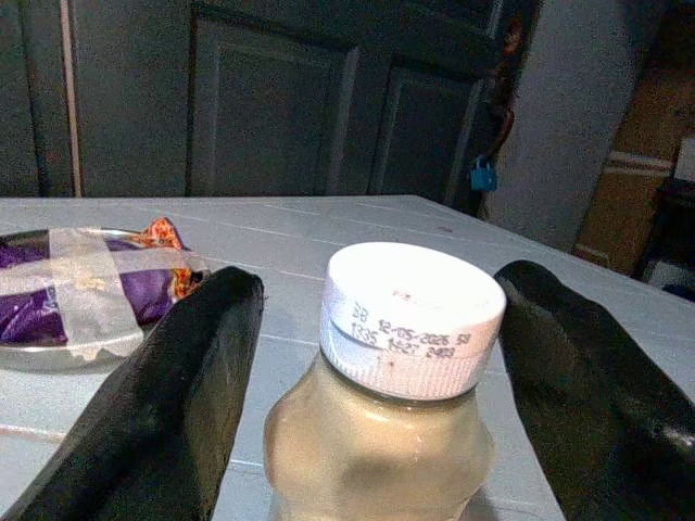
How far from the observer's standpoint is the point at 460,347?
73 mm

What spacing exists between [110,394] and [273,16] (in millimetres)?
632

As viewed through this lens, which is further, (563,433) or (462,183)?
(462,183)

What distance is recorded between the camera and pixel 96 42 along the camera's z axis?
1.584 feet

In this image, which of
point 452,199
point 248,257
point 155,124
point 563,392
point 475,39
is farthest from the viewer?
point 452,199

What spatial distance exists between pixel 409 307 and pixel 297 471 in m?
0.04

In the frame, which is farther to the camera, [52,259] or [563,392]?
[52,259]

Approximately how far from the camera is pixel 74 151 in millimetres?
519

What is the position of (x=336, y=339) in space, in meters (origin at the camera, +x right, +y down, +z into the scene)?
(-0.002, 0.015, 0.078)

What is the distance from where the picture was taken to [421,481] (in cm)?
8.0

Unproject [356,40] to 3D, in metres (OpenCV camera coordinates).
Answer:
(0.017, -0.331, 0.675)

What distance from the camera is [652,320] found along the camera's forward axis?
0.47 metres

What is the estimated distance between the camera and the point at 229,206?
593 millimetres

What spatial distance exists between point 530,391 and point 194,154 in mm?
584

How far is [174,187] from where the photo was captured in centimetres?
58.8

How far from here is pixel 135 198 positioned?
56.6 cm

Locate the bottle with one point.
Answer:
(396, 435)

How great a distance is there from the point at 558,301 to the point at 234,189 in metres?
0.61
